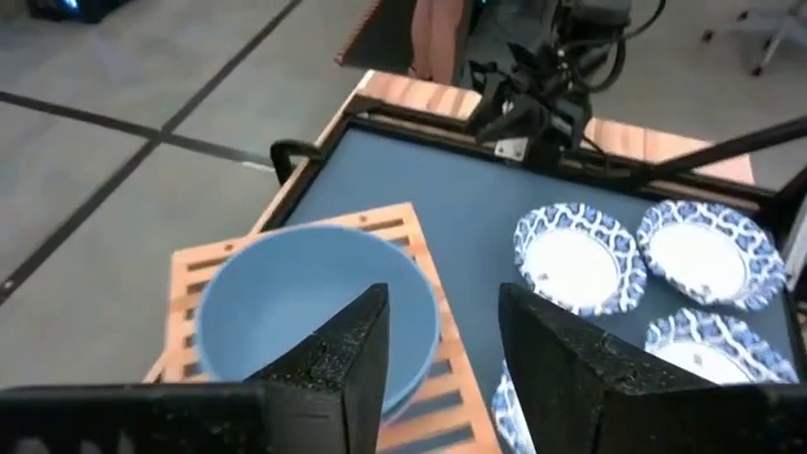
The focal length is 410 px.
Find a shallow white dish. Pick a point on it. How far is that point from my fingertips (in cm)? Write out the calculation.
Where the fingertips would meet: at (444, 301), depth: about 11.0 cm
Shallow white dish: at (578, 257), depth: about 61.2 cm
Forward = object depth - fingertip depth = 61.2 - 11.0 = 50.2 cm
Right of the fingertips: about 24.7 cm
Down from the fingertips: about 2.2 cm
Distance = sqrt(forward^2 + right^2 + down^2) = sqrt(50.2^2 + 24.7^2 + 2.2^2) = 56.0 cm
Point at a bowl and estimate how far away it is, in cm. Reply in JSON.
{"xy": [286, 283], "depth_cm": 32.6}
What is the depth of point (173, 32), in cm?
249.6
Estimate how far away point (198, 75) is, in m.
2.217
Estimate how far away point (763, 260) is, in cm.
56.0
